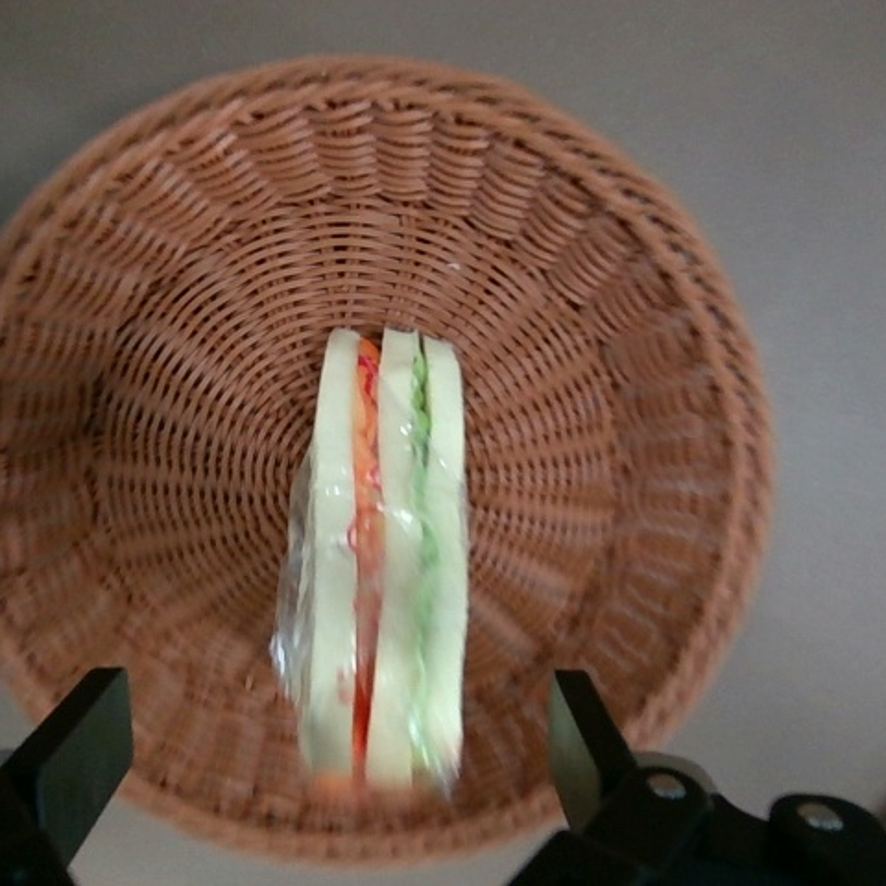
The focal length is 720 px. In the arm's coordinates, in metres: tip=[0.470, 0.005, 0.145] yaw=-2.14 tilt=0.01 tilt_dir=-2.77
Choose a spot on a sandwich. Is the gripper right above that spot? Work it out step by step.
Sandwich: at (383, 556)
Spot straight below the gripper: (356, 590)
Error right in the image ≈ 0.008 m
Error up in the image ≈ 0.009 m
Image right, in the arm's axes = (cos(yaw), sin(yaw)) = (cos(-2.14), sin(-2.14)) = (-0.539, -0.842)
Image up, in the arm's axes = (-sin(yaw), cos(yaw)) = (0.842, -0.539)
Move = error right · image right + error up · image up = 0.008 · (-0.539, -0.842) + 0.009 · (0.842, -0.539) = (0.003, -0.012) m
Goal = tip + move = (0.470, 0.005) + (0.003, -0.012) = (0.473, -0.007) m
Length of the move = √(0.003² + (-0.012)²) = 0.012 m
Lined up (within 0.02 m)? 0.012 < 0.02, so yes
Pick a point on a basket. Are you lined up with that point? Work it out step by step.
Basket: at (117, 425)
Spot straight below the gripper: (356, 590)
Error right in the image ≈ -0.099 m
Error up in the image ≈ 0.043 m
Image right, in the arm's axes = (cos(yaw), sin(yaw)) = (cos(-2.14), sin(-2.14)) = (-0.539, -0.842)
Image up, in the arm's axes = (-sin(yaw), cos(yaw)) = (0.842, -0.539)
Move = error right · image right + error up · image up = -0.099 · (-0.539, -0.842) + 0.043 · (0.842, -0.539) = (0.090, 0.060) m
Goal = tip + move = (0.470, 0.005) + (0.090, 0.060) = (0.560, 0.065) m
Length of the move = √(0.090² + 0.060²) = 0.108 m
Lined up (within 0.02 m)? 0.108 ≥ 0.02, so no
